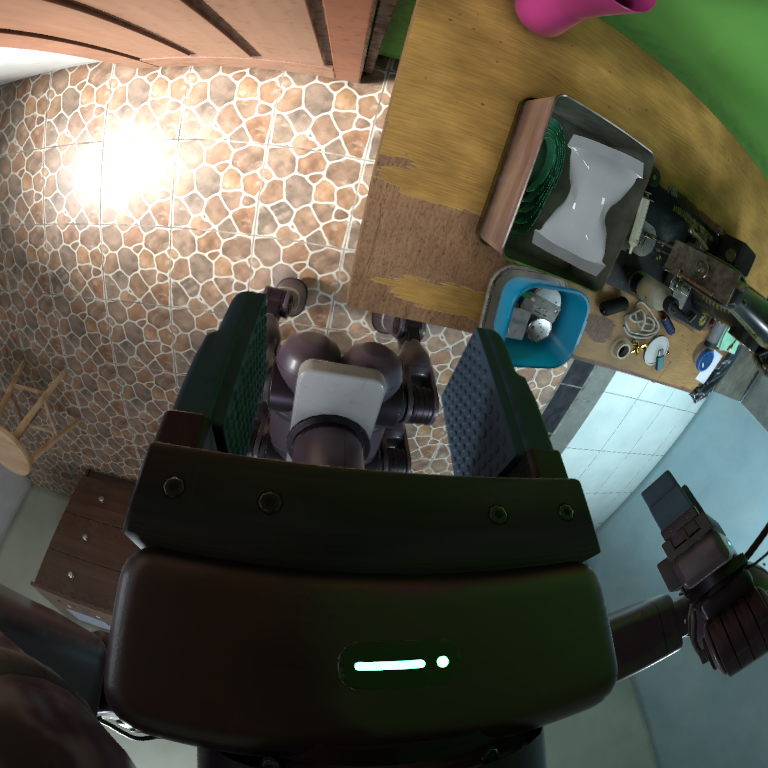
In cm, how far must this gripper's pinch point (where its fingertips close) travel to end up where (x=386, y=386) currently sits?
68.9

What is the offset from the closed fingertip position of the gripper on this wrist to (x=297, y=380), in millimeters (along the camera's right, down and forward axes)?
(-169, 5, 611)

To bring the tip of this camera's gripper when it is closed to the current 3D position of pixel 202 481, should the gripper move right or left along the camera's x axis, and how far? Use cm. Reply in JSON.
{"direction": "left", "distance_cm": 2.5}

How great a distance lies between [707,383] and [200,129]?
155.3cm

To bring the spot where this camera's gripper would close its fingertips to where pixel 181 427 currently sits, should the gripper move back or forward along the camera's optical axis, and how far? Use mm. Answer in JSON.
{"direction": "back", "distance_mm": 61}

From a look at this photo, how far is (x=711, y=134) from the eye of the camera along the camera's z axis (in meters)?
0.325

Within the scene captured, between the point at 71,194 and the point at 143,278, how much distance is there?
1.516 feet

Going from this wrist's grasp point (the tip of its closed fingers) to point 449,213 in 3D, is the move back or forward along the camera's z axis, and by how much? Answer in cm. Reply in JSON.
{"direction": "forward", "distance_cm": 28.4}

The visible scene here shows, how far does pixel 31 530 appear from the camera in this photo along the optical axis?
1.511m

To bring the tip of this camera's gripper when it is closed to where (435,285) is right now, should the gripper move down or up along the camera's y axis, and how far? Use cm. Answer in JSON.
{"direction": "up", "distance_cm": 11.7}

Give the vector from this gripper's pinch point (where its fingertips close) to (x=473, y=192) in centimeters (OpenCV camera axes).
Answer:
(11.6, -22.1, 26.9)

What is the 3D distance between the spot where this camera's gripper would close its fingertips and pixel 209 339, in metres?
0.056

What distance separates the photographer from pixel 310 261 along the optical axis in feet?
3.858

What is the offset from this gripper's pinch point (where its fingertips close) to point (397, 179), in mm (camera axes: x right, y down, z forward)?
(23, -226, 255)

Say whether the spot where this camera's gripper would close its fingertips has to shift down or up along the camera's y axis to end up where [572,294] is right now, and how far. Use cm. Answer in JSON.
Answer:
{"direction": "up", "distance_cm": 10.9}

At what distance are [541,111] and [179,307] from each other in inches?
51.37

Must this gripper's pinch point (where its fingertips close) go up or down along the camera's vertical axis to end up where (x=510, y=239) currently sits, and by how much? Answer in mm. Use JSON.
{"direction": "up", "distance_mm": 175}

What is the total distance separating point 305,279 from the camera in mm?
1212

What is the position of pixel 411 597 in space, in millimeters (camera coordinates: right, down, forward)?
(4, 35, 53)

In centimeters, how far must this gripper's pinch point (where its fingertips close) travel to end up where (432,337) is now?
128.8
